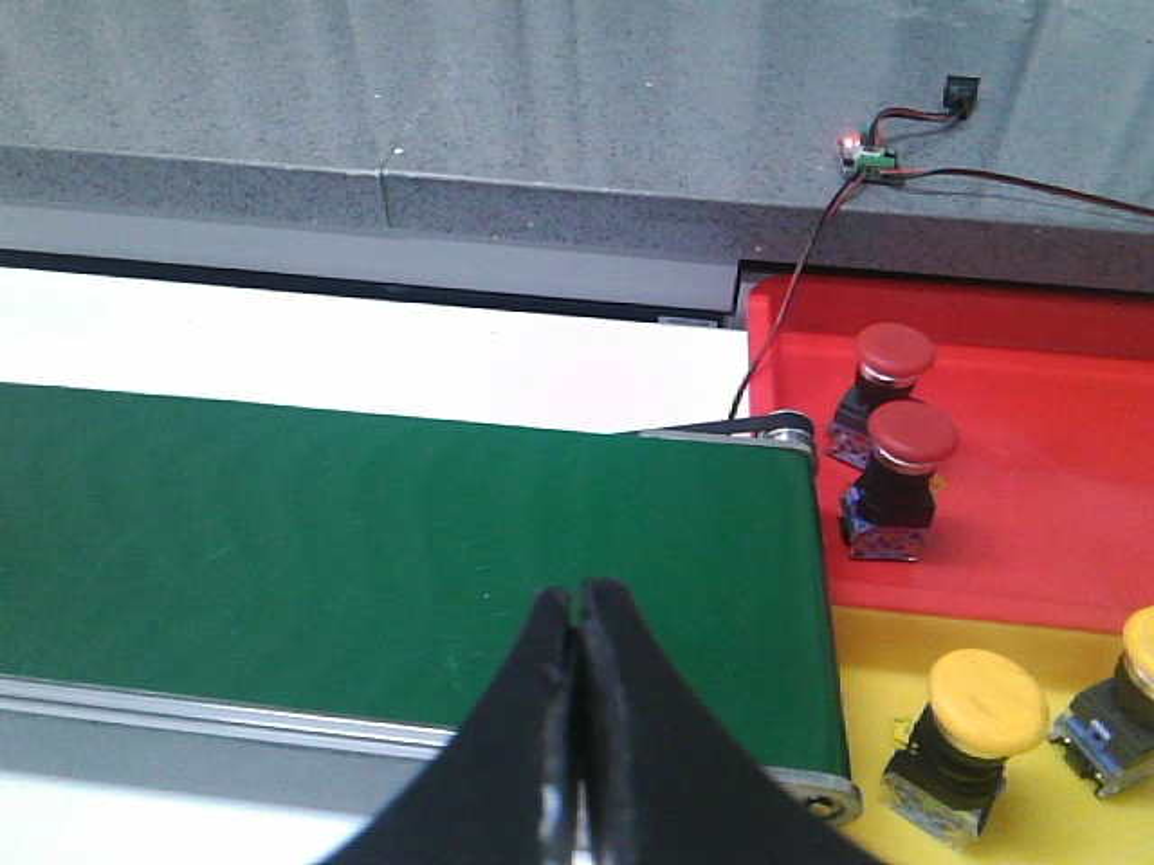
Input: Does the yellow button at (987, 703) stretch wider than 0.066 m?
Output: No.
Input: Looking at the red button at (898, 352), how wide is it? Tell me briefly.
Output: Edge to edge, the red button at (898, 352) spans 0.036 m.
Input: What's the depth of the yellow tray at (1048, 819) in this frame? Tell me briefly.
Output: The range from the camera to the yellow tray at (1048, 819) is 0.344 m.
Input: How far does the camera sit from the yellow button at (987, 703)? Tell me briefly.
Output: The range from the camera to the yellow button at (987, 703) is 0.295 m.
